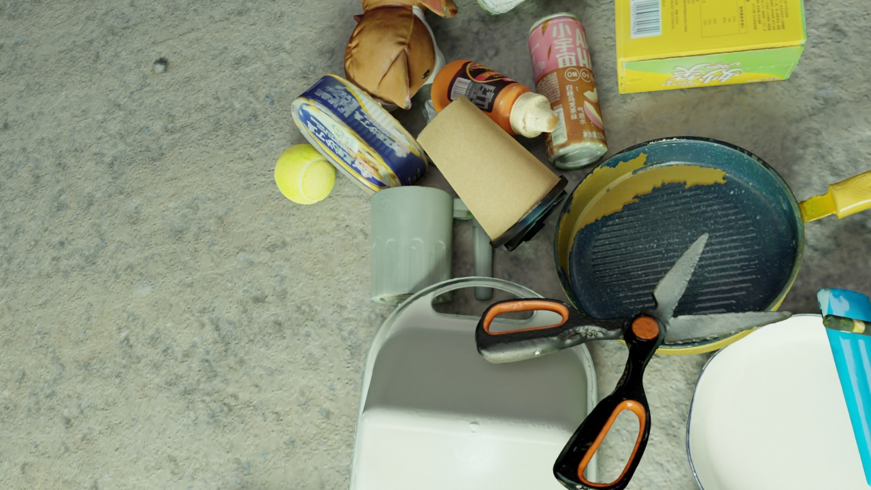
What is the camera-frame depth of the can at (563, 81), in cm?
61.7
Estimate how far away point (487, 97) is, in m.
0.578
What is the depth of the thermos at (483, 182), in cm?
58.0
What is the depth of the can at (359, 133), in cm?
64.3
